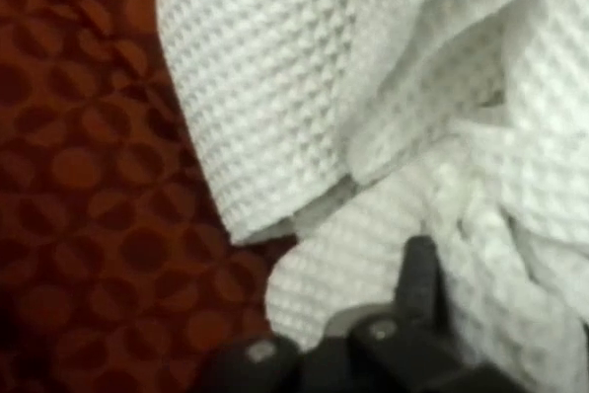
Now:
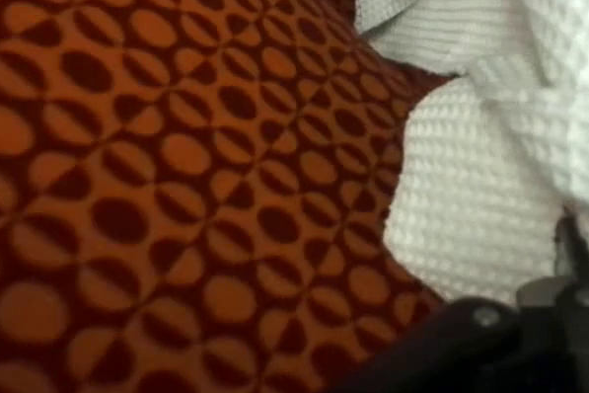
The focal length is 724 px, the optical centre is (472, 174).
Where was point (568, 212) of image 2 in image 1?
moved
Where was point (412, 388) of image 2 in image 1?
on the gripper
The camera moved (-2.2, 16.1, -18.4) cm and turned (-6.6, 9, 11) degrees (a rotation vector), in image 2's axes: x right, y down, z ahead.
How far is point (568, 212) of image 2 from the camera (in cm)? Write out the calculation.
Match in image 1: it moved, so can't triangulate
Estimated depth: about 15.8 cm
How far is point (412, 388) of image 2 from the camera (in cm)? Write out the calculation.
Match in image 1: it moves with the camera, so can't triangulate
Estimated depth: about 10.2 cm
